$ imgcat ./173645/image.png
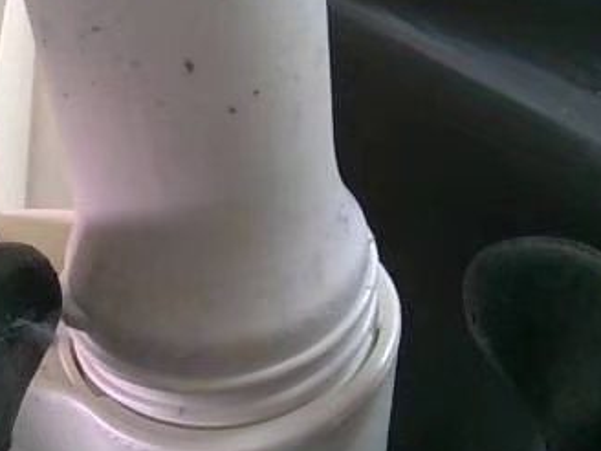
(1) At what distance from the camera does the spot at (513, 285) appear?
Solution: 9.1 cm.
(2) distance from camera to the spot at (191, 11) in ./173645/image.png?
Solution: 7.1 cm.
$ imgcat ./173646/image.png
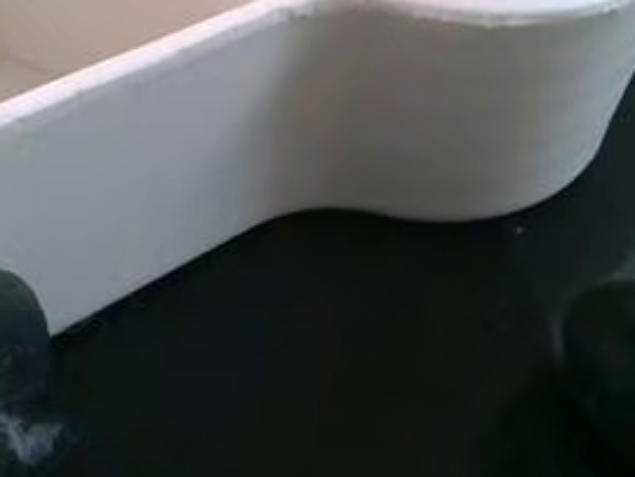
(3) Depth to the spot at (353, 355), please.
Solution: 10.8 cm.
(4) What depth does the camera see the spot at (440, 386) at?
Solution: 10.6 cm.
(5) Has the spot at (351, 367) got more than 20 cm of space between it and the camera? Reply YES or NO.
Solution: NO.
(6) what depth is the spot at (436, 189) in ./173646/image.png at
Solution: 11.4 cm.
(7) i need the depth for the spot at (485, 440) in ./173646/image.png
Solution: 10.2 cm.
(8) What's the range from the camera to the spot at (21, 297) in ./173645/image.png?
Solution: 8.4 cm.
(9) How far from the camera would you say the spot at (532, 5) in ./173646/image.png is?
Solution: 9.2 cm.
